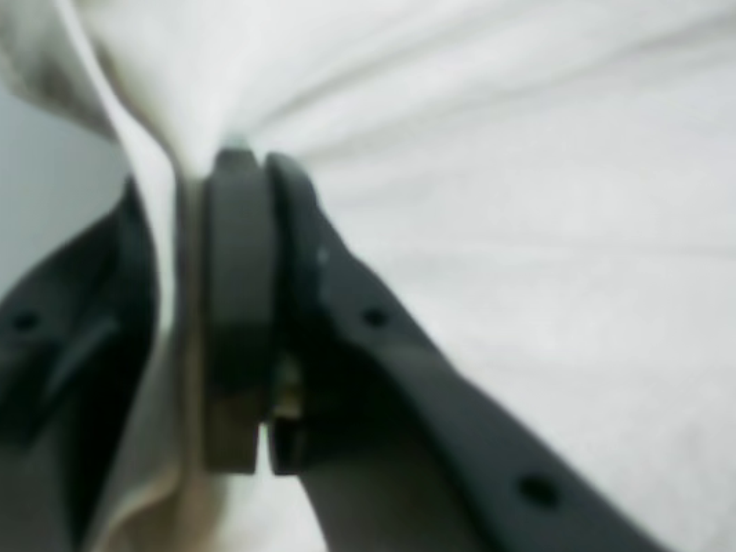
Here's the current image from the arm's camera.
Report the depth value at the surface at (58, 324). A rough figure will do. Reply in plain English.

The photo places the surface at (58, 324) at a depth of 8 cm.

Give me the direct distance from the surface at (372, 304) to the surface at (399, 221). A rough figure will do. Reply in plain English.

Measured point to point, the surface at (372, 304) and the surface at (399, 221) are 8 cm apart.

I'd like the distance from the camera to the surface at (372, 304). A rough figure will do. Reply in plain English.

The z-distance from the camera to the surface at (372, 304) is 9 cm.

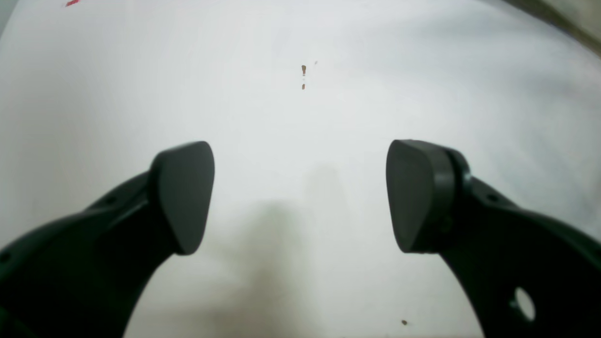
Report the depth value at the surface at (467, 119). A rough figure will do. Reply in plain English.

The photo places the surface at (467, 119) at a depth of 18 cm.

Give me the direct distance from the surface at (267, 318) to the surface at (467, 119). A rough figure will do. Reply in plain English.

Measured point to point, the surface at (267, 318) and the surface at (467, 119) are 19 cm apart.

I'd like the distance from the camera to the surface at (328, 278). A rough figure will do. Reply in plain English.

The z-distance from the camera to the surface at (328, 278) is 17 cm.

